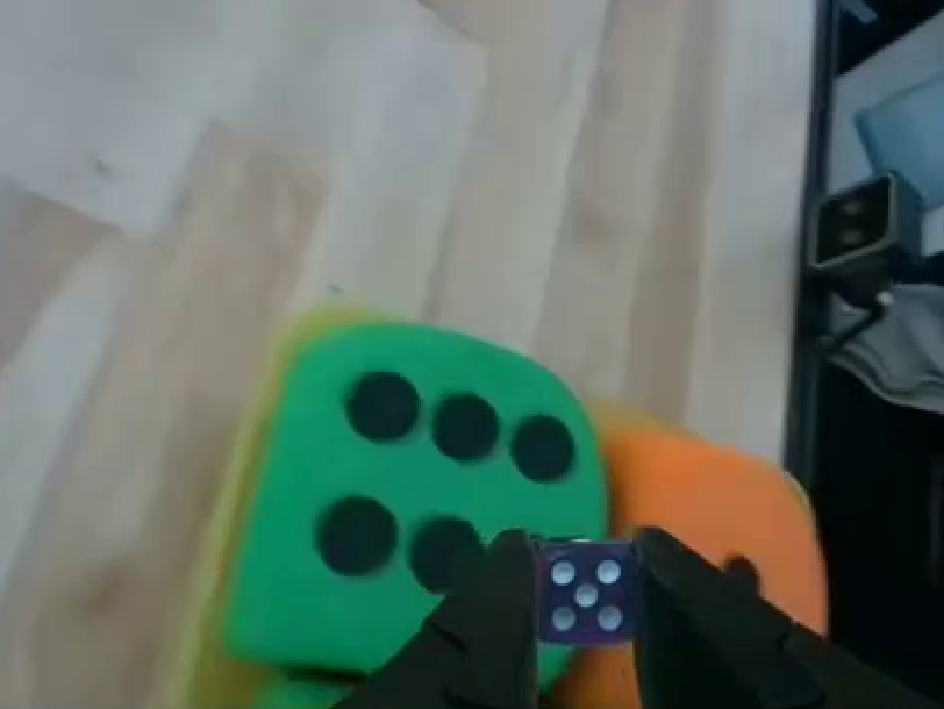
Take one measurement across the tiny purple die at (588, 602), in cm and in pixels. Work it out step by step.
True size ~ 1.3 cm
Opposite edges: (588, 542), (588, 645)
Apparent size = 645 - 542 = 103 px
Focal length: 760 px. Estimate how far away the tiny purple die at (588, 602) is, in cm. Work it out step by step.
Distance from the camera = focal length * true size / apparent size = 760 * 1.3 / 103 = 9.6 cm
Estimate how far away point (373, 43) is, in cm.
27.9
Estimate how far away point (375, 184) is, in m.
0.268
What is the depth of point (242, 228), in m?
0.240
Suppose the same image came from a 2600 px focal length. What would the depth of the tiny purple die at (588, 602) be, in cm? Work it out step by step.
Distance from the camera = focal length * true size / apparent size = 2600 * 1.3 / 103 = 32.8 cm
